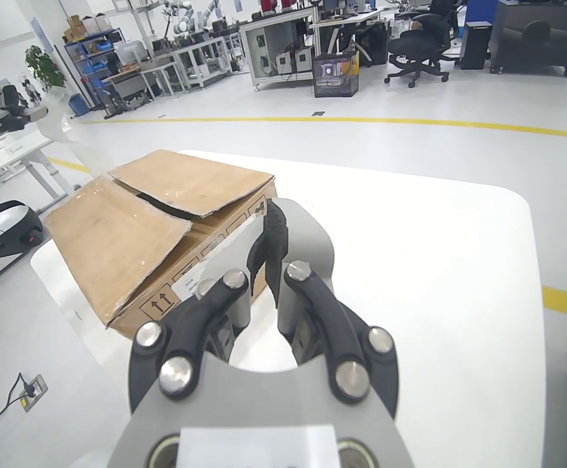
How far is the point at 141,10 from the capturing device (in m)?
3.831

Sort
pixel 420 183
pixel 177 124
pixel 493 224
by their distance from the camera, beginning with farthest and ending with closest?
pixel 177 124
pixel 420 183
pixel 493 224

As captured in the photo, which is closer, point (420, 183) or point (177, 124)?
point (420, 183)

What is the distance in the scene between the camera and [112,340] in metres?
0.365

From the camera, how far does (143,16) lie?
13.255ft

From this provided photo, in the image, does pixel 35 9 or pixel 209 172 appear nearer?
pixel 209 172

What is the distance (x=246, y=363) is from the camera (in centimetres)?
30.9

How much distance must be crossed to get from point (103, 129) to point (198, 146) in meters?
2.652

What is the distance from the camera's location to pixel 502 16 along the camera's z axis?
2.049 metres

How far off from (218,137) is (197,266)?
2.477 metres

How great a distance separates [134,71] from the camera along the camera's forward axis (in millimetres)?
4018

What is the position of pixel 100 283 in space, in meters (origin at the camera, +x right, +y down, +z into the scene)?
(-0.187, 0.051, 0.226)

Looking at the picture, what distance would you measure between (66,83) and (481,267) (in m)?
6.867

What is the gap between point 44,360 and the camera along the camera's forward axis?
993 mm

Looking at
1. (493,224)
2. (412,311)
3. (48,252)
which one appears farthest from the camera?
(48,252)

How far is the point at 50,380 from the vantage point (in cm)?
92.8

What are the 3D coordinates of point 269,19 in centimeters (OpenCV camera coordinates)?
(-17.3, -271.8, 269.2)

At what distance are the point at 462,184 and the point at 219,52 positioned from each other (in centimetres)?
554.9

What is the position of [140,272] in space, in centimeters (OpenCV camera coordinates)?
(-13.8, 3.7, 21.7)

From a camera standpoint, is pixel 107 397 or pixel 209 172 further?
pixel 107 397

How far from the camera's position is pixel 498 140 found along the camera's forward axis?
1.560 m

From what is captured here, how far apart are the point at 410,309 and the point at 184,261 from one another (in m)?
0.292

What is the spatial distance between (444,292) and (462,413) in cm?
14.0
